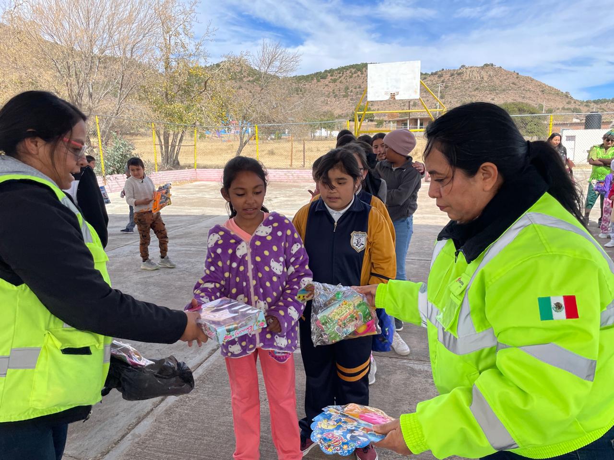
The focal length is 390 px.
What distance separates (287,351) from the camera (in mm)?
2076

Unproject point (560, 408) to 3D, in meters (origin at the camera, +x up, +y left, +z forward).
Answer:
(-0.40, -0.57, 0.88)

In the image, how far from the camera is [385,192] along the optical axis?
11.2 ft

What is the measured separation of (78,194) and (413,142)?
9.52 feet

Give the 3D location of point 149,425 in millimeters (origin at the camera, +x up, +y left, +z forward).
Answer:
(-1265, 1017, 2555)

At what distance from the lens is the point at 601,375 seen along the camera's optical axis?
980 mm

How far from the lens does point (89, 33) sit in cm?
1694

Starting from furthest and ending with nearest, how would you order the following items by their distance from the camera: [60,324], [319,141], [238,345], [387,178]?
[319,141] > [387,178] > [238,345] > [60,324]

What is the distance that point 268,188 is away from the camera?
15609 millimetres

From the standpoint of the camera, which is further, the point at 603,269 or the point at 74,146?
the point at 74,146

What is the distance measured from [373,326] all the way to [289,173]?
53.1 feet

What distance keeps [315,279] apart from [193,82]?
2111 centimetres

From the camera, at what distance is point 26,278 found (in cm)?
115

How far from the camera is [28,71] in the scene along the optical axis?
53.7 feet

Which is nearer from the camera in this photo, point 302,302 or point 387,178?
point 302,302

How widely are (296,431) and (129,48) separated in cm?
2077

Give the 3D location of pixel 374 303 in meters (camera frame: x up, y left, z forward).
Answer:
(-0.37, -0.34, 1.98)

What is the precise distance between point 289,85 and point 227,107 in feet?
33.8

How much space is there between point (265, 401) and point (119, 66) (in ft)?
65.2

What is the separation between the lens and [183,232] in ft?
27.0

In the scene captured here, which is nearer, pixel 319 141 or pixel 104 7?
pixel 104 7

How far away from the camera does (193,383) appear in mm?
1728

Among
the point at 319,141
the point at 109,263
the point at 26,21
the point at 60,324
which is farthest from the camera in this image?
the point at 319,141
